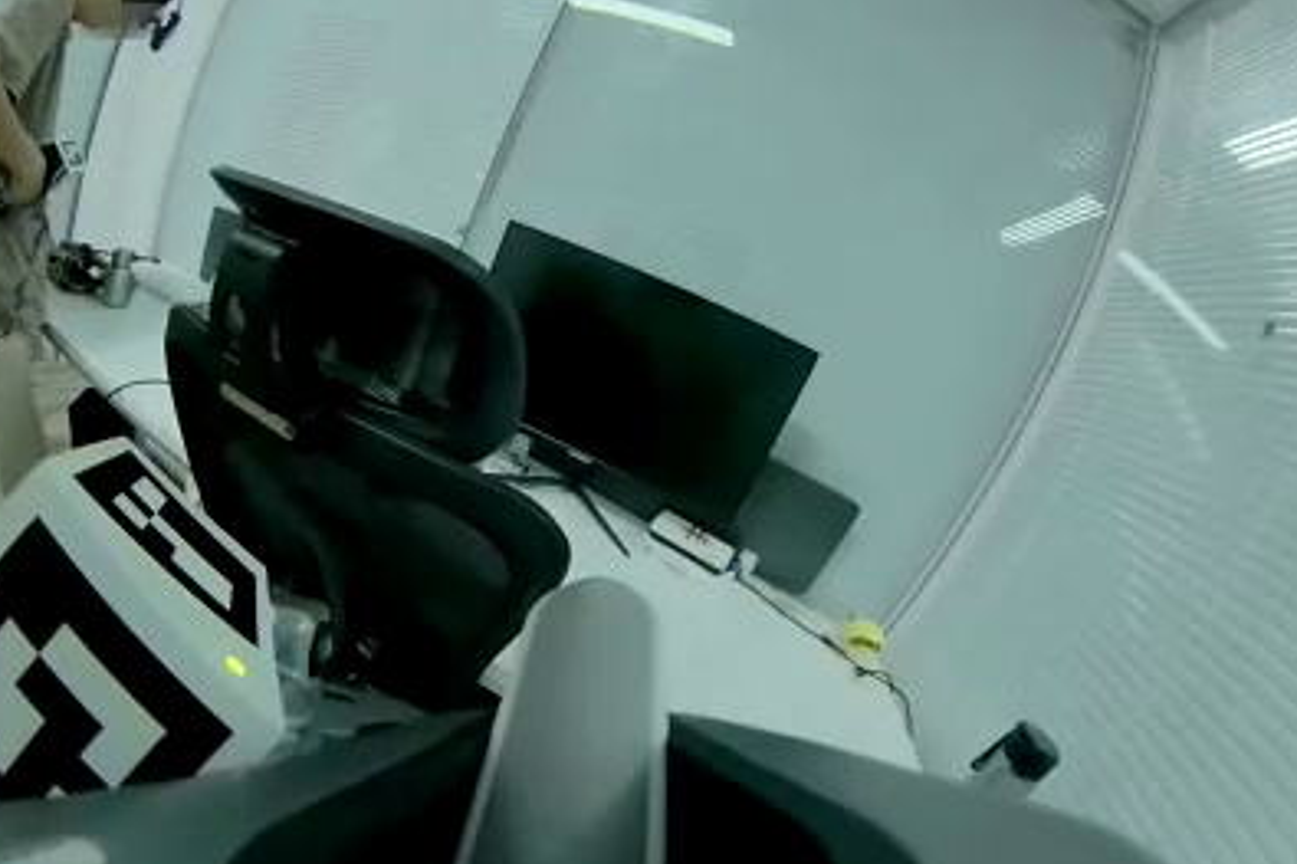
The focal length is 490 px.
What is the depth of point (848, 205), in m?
0.846
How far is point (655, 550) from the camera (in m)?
0.969
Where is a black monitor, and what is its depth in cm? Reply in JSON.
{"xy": [651, 382], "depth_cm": 89.3}
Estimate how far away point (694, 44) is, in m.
0.857
